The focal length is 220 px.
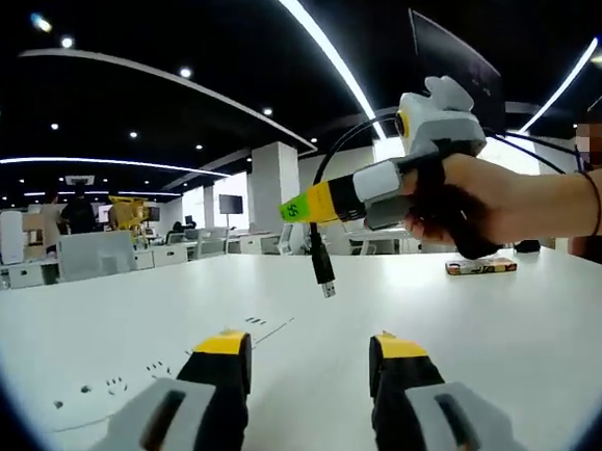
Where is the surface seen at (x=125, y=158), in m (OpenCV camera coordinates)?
(-4.212, -1.624, 3.795)

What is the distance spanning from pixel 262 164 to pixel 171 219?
151.50 inches

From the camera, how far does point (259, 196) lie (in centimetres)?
436.3

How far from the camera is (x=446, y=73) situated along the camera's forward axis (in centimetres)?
206.8

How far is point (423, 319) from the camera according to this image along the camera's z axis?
7.50 inches

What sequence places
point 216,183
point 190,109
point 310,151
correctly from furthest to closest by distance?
point 216,183 → point 310,151 → point 190,109

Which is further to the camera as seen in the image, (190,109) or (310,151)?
(310,151)

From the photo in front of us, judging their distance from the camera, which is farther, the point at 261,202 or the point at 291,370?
the point at 261,202

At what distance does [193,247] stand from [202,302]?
2.173m

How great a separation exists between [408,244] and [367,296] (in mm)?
3348

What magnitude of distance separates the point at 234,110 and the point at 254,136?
3.562 feet

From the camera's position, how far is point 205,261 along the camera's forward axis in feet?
2.536

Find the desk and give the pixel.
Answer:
(112, 317)

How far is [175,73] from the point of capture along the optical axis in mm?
1833

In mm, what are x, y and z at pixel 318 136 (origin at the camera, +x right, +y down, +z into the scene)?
(385, -1973, 4572)

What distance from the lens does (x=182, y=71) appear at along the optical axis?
166.4 centimetres

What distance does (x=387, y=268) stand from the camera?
0.447m

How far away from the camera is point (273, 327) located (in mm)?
218

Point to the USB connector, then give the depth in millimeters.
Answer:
(325, 283), 176 millimeters
